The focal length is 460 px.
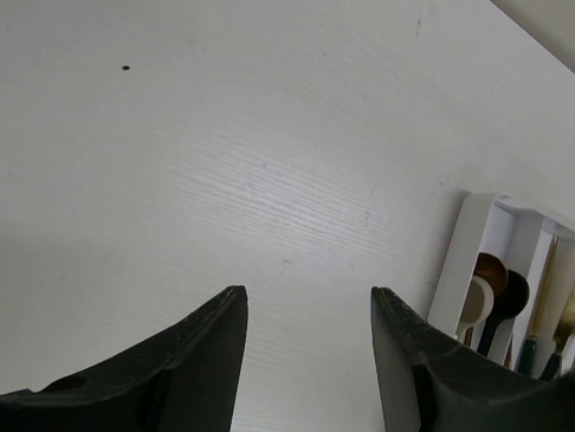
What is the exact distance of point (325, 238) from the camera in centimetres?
37.7

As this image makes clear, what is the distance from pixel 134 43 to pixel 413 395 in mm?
304

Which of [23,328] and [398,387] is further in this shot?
[23,328]

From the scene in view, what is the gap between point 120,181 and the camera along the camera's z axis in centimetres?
31.5

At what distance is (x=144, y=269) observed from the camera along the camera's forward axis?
0.323 meters

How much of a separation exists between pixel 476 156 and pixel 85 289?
35.4 cm

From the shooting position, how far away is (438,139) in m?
0.418

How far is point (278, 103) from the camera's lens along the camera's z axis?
0.356 m

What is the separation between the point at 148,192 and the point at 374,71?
206 millimetres

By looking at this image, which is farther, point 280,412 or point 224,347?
point 280,412

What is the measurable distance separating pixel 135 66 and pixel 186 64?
0.033 meters

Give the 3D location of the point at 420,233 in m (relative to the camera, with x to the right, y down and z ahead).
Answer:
(0.122, 0.016, 0.415)

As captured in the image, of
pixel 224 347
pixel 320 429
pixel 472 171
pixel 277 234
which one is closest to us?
pixel 224 347

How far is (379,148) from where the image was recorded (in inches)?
15.47

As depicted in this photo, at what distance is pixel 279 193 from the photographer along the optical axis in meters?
0.359

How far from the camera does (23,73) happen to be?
291mm

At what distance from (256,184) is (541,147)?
32.0 centimetres

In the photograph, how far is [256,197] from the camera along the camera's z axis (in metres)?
0.352

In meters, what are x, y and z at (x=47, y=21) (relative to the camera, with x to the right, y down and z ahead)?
(-0.143, -0.116, 0.296)

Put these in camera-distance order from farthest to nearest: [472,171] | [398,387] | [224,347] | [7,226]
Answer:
[472,171] > [7,226] > [224,347] > [398,387]

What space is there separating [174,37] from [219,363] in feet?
0.883

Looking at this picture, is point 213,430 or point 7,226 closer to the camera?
point 213,430

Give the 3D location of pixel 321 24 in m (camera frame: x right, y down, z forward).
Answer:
(0.027, -0.148, 0.366)
